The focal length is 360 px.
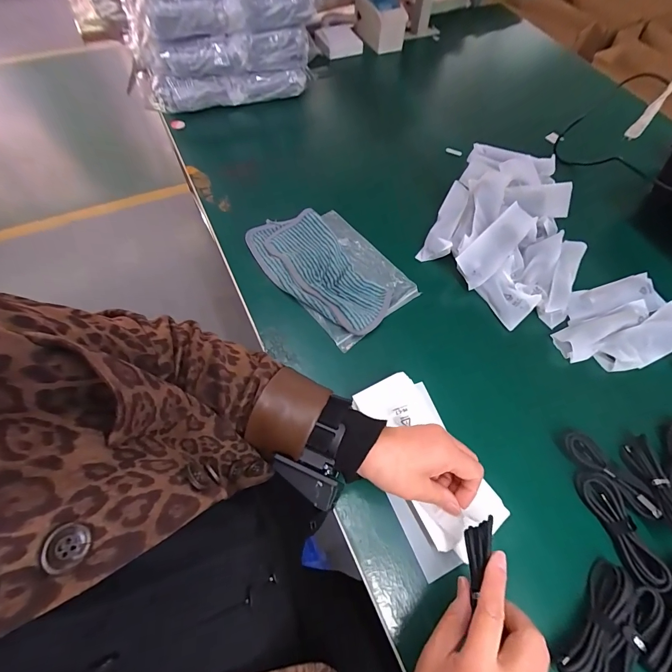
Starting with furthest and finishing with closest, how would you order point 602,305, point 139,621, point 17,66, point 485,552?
point 17,66
point 602,305
point 485,552
point 139,621

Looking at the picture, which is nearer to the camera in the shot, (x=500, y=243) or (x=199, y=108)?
(x=500, y=243)

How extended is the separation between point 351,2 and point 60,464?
3.519 ft

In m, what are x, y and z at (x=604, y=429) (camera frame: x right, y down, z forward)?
(0.331, 0.115, 0.419)

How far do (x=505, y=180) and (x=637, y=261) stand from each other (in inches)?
12.48

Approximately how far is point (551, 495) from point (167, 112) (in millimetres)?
884

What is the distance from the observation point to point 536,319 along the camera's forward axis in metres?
0.497

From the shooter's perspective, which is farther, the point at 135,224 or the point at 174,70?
the point at 135,224

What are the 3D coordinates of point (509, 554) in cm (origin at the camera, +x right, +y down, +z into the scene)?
(20.2, 25.4, 40.1)

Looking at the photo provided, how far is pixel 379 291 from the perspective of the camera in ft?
1.633

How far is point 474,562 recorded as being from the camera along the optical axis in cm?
29.4

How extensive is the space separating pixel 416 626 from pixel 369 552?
0.237ft

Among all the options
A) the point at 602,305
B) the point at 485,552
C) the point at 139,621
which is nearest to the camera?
the point at 139,621

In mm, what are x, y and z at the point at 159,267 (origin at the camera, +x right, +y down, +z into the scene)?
(-830, -322, 1757)

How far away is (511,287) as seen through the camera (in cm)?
48.9

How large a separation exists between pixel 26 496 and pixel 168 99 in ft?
2.416

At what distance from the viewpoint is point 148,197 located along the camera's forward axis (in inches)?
63.97

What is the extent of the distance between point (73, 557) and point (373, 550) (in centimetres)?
27.7

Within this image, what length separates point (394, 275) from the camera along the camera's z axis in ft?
1.698

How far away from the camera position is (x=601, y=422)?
1.392ft

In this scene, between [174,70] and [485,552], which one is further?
[174,70]

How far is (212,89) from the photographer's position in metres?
0.676

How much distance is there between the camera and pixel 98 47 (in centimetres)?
183.0
